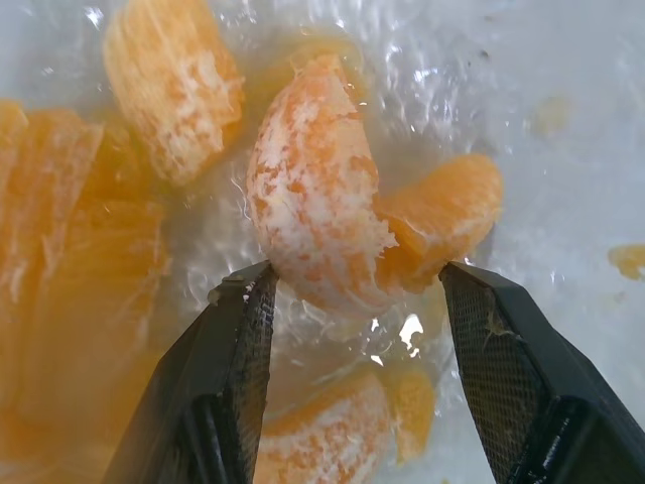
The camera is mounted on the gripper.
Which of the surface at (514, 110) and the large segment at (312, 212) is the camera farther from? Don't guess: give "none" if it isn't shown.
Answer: I think the surface at (514, 110).
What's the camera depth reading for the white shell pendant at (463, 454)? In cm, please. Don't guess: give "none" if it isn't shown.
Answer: none
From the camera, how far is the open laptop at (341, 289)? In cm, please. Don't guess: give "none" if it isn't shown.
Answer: none
